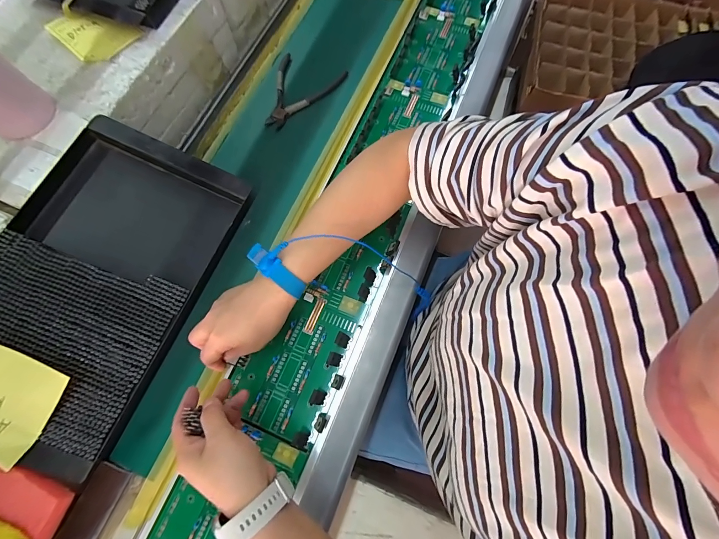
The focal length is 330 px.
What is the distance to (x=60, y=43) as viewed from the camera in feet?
1.546

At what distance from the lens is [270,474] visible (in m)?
0.286

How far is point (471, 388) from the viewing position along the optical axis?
0.883ft

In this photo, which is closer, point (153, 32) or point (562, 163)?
point (562, 163)

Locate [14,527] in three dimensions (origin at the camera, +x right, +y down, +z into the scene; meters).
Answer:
(-0.328, 0.245, 0.311)

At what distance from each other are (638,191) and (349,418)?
0.327 meters

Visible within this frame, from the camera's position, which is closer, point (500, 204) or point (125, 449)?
point (500, 204)

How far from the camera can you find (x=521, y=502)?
0.215 m

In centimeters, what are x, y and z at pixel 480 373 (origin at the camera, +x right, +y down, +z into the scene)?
(9.7, 8.3, 26.2)

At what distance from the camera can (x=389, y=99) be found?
0.513m

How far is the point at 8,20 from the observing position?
482 mm

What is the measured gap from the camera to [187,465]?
0.280m

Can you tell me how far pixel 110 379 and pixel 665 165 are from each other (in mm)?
502

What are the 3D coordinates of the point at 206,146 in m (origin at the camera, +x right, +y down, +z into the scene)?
(-0.228, -0.183, 0.487)

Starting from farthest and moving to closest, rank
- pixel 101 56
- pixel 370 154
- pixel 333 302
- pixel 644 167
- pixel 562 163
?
pixel 101 56, pixel 333 302, pixel 370 154, pixel 562 163, pixel 644 167

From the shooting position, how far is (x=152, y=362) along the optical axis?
37.2cm

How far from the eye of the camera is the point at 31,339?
35.2 centimetres

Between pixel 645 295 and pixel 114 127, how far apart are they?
1.862 feet

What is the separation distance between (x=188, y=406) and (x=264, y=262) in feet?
0.521

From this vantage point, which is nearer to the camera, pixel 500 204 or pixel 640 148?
pixel 640 148

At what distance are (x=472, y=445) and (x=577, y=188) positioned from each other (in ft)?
0.672

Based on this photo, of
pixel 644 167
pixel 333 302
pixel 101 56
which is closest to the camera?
pixel 644 167

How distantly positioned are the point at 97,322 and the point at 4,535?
204mm
